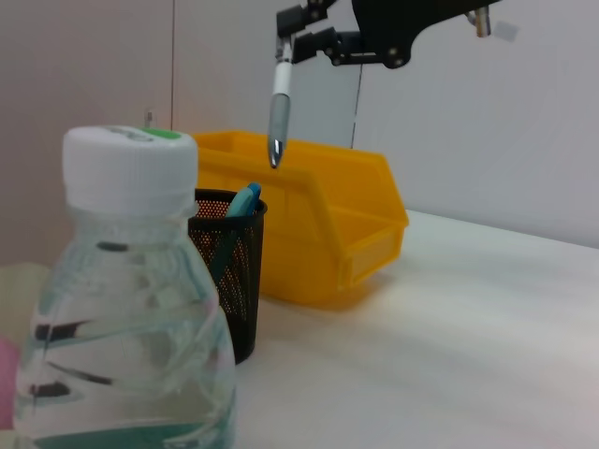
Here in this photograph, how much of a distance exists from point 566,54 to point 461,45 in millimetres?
133

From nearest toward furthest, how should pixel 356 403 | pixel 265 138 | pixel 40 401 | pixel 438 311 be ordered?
pixel 40 401 < pixel 356 403 < pixel 438 311 < pixel 265 138

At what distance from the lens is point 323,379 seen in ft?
1.235

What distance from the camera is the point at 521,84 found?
768 millimetres

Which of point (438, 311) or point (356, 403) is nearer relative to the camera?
point (356, 403)

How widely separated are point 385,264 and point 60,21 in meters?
0.332

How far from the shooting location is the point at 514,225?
814mm

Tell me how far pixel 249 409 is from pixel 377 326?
0.517 feet

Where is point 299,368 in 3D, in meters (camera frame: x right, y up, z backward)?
(0.004, -0.096, -0.389)

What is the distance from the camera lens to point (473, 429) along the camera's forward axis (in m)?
0.339

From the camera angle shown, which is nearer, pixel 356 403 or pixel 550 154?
pixel 356 403

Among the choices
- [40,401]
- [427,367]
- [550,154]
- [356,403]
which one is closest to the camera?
[40,401]

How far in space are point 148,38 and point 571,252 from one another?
0.553m

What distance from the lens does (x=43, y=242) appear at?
17.87 inches

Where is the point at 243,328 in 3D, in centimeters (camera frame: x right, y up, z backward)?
(-3.3, -6.9, -38.4)

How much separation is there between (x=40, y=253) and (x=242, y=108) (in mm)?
286

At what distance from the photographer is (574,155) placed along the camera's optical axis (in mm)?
760

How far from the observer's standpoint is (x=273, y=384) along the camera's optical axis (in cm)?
36.5

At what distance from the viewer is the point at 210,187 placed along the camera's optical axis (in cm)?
49.7

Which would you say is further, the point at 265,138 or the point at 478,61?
the point at 478,61

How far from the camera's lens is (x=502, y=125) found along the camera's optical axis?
79.1cm

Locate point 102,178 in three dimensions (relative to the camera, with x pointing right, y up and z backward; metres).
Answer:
(-0.042, 0.011, -0.127)

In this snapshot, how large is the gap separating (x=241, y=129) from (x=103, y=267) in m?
0.531
